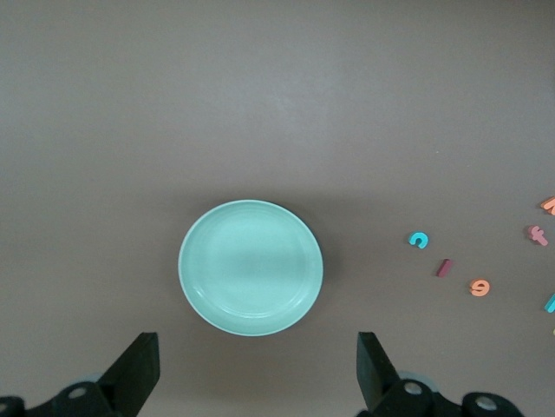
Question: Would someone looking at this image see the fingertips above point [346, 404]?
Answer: Yes.

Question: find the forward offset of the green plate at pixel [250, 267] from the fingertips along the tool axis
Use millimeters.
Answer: Roughly 315 mm.

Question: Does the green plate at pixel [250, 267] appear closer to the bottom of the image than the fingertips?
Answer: No.

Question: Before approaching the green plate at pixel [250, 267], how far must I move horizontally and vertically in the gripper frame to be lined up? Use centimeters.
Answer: The gripper should go 3.3 cm left and 4.4 cm down.

